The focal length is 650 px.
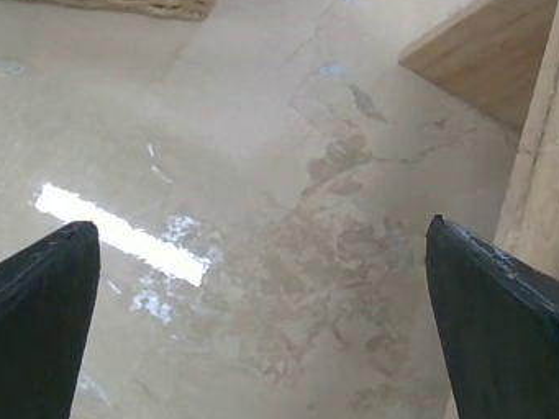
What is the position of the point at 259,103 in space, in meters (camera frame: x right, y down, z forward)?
(-0.015, -0.082, 0.492)

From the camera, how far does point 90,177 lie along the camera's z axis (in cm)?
44.3

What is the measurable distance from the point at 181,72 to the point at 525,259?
0.937 feet

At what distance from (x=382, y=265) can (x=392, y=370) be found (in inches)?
3.09

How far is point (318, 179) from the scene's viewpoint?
1.639 ft

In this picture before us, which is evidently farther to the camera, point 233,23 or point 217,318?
point 233,23

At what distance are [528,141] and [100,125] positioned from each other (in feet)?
0.932

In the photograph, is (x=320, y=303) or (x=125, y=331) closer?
(x=125, y=331)

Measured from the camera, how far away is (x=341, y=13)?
526mm

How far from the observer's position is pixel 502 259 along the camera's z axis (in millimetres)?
119

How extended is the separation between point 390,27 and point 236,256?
0.237 metres

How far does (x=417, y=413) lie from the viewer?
1.647 ft

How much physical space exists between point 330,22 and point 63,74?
21.7cm

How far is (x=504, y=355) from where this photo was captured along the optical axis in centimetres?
10.5

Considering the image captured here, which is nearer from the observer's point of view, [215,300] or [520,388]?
[520,388]

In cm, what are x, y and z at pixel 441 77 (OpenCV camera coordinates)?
(13.5, -11.0, 53.2)

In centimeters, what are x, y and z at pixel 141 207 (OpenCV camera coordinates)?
(-9.7, -0.2, 45.2)

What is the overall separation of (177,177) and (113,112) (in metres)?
0.065

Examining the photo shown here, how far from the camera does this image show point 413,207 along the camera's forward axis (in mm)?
524

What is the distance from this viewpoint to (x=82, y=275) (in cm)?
13.5

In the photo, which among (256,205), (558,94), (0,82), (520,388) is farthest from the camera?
(256,205)

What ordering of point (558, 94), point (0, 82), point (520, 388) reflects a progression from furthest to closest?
1. point (0, 82)
2. point (558, 94)
3. point (520, 388)

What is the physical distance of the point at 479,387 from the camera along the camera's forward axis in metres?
0.117
